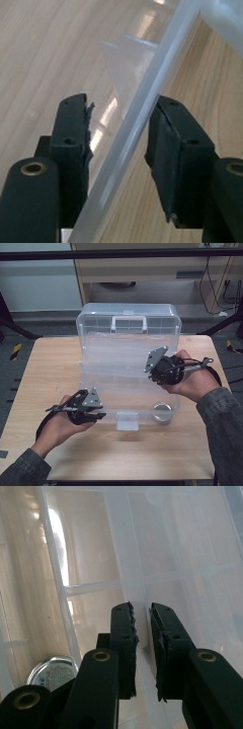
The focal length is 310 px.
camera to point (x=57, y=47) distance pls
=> ~197 millimetres
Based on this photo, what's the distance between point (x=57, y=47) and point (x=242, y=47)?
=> ~121 millimetres
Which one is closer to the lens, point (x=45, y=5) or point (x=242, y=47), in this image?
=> point (x=242, y=47)
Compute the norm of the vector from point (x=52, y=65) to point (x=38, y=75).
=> ~11 millimetres
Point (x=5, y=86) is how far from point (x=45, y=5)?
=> ~65 millimetres
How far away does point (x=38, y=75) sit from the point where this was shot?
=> ~192 millimetres
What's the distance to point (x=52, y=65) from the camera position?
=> ~193 millimetres
